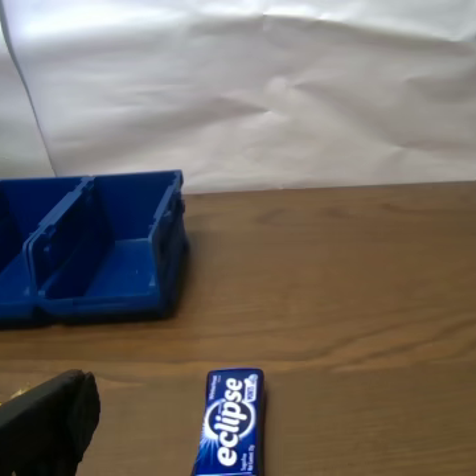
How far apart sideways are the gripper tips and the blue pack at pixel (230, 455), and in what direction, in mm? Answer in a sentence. The left-right offset of the blue pack at pixel (230, 455) with respect to the end effector is 42 millimeters to the left.
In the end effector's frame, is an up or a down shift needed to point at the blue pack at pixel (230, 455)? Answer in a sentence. In the end effector's frame, the vertical direction toward the blue pack at pixel (230, 455) is down.
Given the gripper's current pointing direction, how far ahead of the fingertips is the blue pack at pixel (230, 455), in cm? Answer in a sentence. Depth-wise, along the approach, the blue pack at pixel (230, 455) lies in front of the fingers by 8.1 centimeters.
